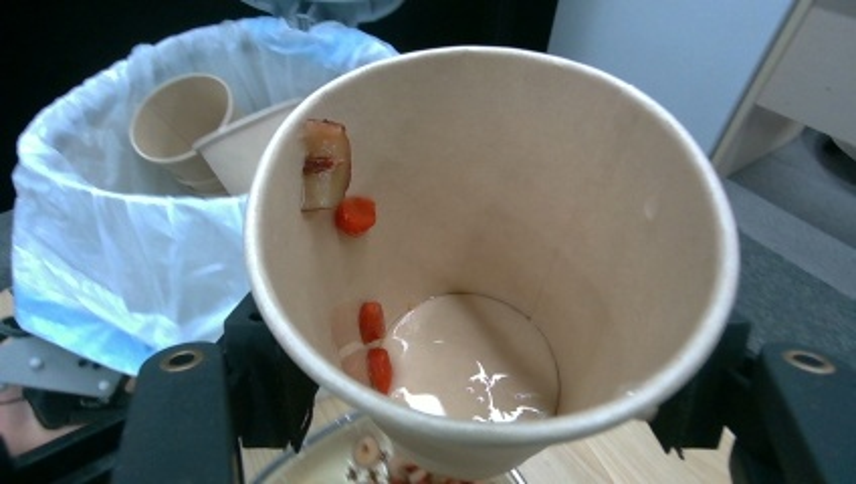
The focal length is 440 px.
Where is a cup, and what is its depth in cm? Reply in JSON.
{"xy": [489, 251], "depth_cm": 15.8}
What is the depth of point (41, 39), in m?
1.049
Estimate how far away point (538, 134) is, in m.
0.102
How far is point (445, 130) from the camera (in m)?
0.108
